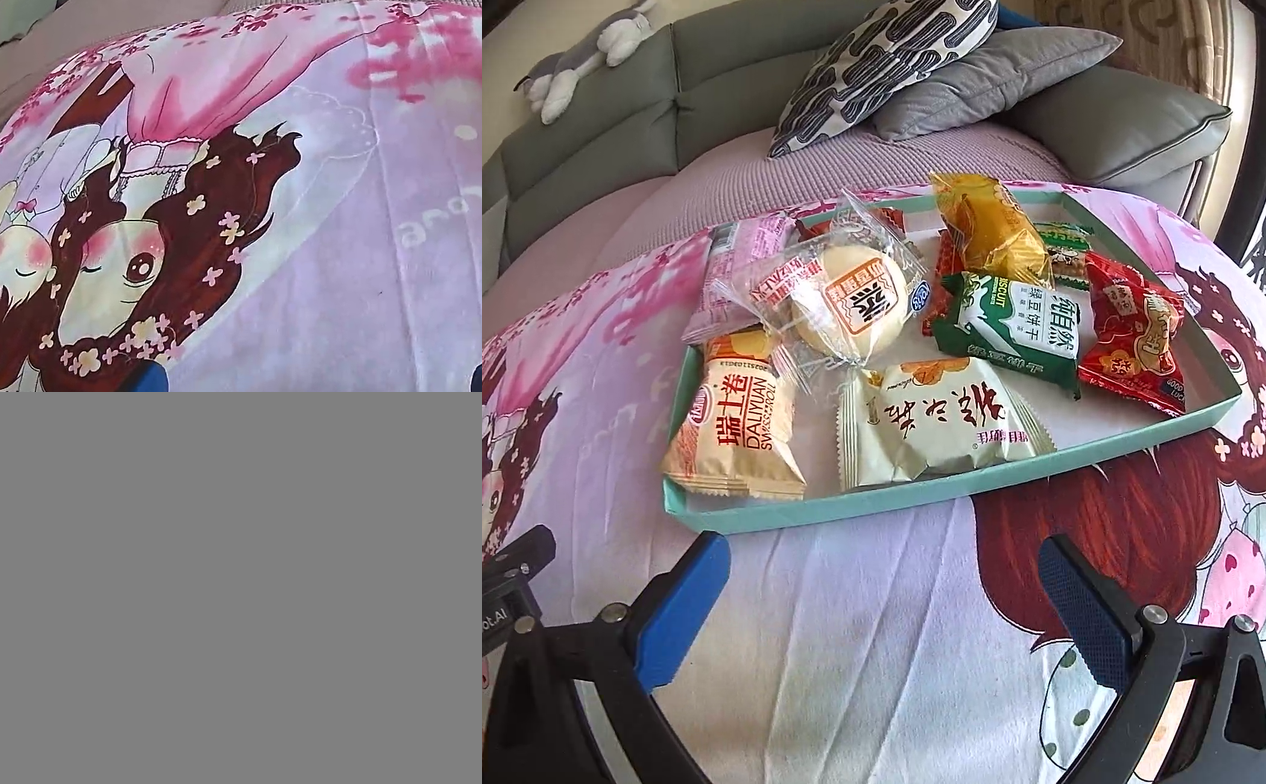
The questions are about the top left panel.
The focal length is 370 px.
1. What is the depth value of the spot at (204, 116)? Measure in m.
0.267 meters
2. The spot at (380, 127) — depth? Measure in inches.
8.2 inches
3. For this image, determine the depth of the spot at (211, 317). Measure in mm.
172 millimeters
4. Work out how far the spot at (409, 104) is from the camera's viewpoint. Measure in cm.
21.4 centimeters
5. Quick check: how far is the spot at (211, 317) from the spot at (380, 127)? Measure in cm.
14.4 centimeters
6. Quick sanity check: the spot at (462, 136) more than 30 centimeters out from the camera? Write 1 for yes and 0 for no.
0
